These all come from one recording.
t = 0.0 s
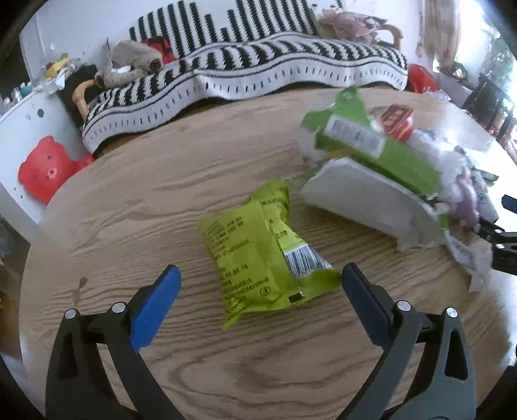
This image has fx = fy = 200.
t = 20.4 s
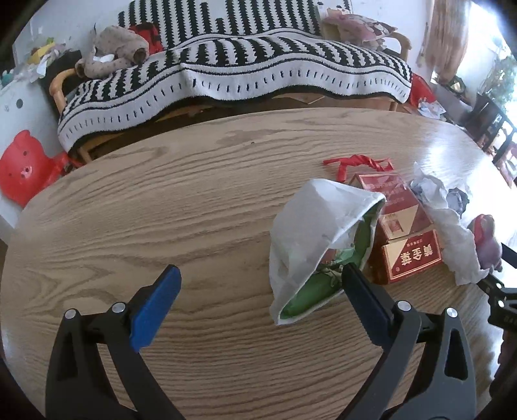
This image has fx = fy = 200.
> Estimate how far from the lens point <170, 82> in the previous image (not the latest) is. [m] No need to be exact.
0.58 meters
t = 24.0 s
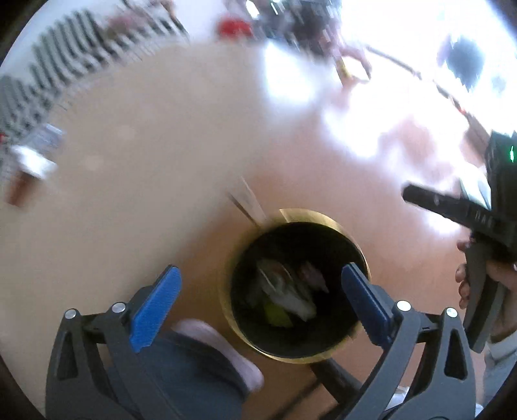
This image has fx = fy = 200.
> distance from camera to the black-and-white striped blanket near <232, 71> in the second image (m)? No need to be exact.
0.53 meters
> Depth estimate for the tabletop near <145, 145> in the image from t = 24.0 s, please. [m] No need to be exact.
0.15 meters
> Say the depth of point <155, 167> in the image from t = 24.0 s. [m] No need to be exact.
0.13 meters
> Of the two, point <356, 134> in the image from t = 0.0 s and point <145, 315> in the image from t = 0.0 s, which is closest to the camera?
point <145, 315> in the image from t = 0.0 s
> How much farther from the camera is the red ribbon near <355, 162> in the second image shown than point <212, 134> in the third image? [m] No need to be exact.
0.03 meters
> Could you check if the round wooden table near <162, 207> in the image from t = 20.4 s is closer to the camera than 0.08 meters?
no
